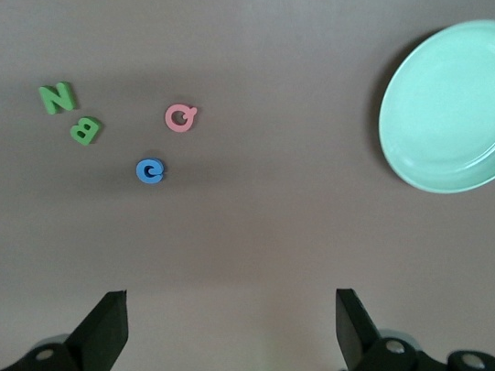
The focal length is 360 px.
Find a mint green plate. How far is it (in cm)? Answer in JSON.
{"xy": [463, 108], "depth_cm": 42.6}
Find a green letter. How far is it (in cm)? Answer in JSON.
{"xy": [54, 97], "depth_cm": 39.2}
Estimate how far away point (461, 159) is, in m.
0.445
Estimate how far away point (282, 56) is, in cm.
39.7
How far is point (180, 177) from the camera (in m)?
0.441
